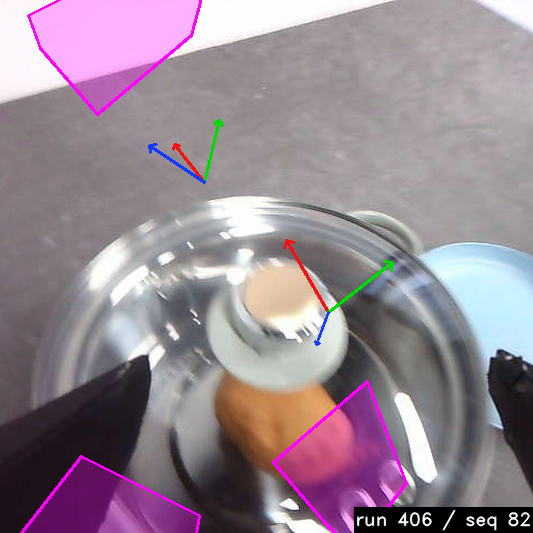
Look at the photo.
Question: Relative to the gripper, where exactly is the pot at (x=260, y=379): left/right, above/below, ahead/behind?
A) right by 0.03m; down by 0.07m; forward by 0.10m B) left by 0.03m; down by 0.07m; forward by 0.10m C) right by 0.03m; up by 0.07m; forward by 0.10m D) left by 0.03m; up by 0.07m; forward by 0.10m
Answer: B

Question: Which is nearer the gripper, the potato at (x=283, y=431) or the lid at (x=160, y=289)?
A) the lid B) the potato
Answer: B

